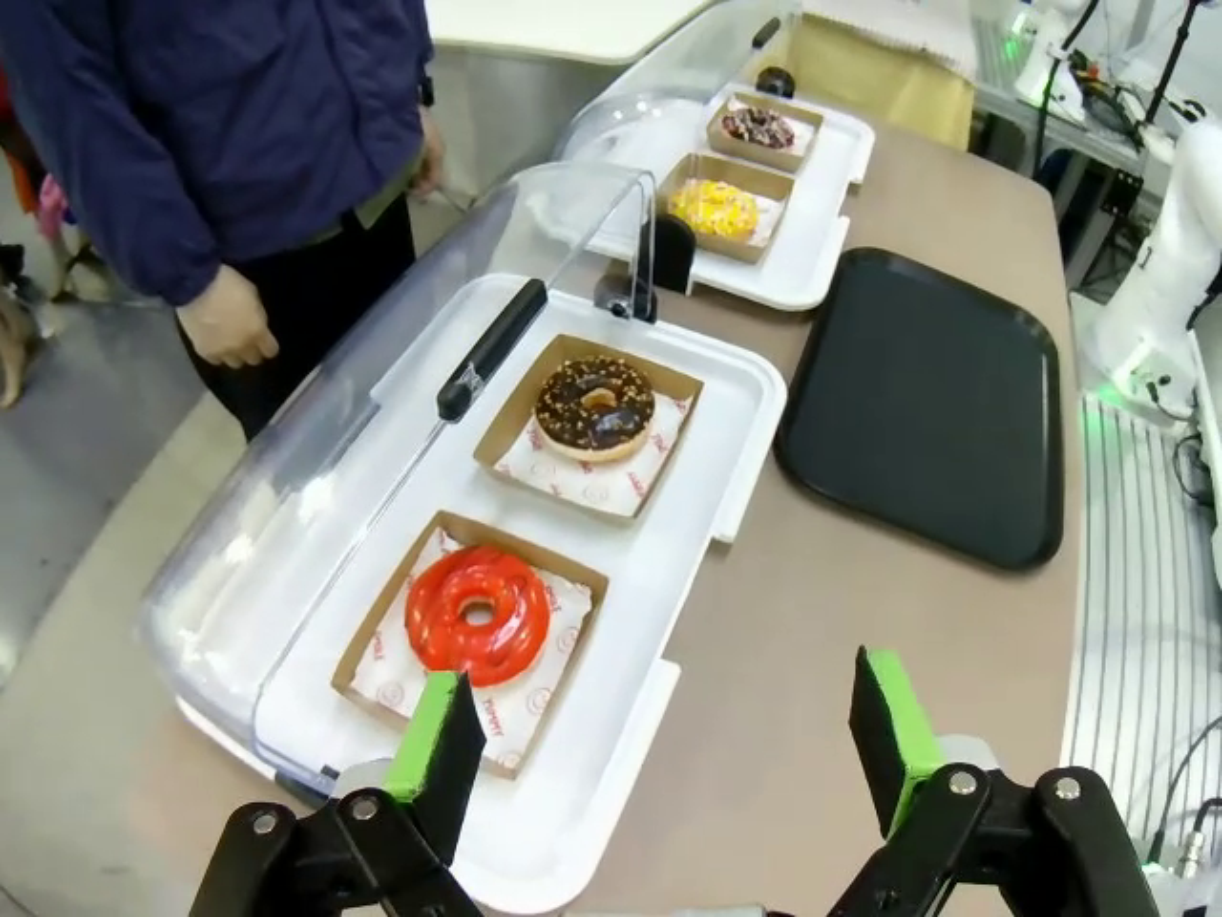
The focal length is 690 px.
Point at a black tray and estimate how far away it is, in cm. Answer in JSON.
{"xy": [923, 415], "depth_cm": 57.6}
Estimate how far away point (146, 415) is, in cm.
166.8
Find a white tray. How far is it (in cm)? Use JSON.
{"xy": [791, 277], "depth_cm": 66.7}
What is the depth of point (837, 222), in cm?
69.6
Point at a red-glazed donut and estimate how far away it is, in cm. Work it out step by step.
Pixel: (493, 650)
Edge pixels: (411, 590), (545, 640)
Size in the image = √((545 − 411)² + (640 − 590)²) = 143 px
Actual size ≈ 9.3 cm
Depth = focal length × actual size / size in the image = 690 × 9.3 / 143 = 44.9 cm
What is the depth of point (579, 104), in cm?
117.2
